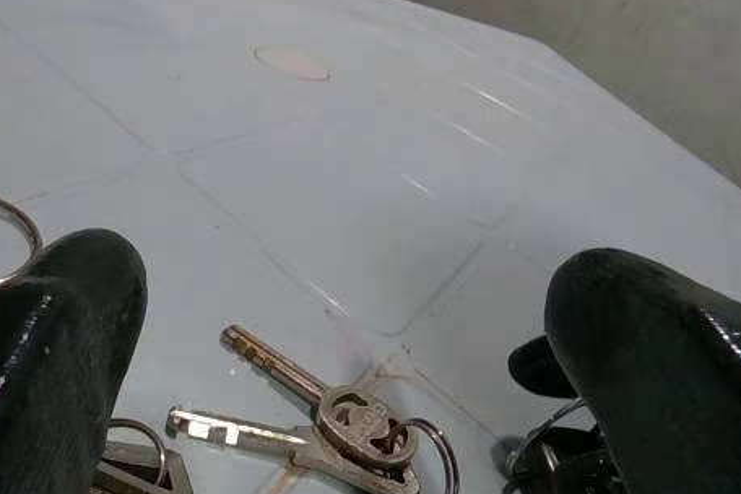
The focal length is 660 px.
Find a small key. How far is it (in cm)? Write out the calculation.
Location: (299, 444)
Opposite edges: (172, 408), (418, 486)
Apparent span = √((418 − 172)² + (486 − 408)²) = 258 px
Physical span ≈ 6.0 cm
Distance = focal length × physical span ÷ apparent span = 660 × 6.0 ÷ 258 = 15.3 cm
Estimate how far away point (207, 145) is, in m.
0.268
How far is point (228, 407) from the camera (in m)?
0.158
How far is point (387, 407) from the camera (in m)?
0.169
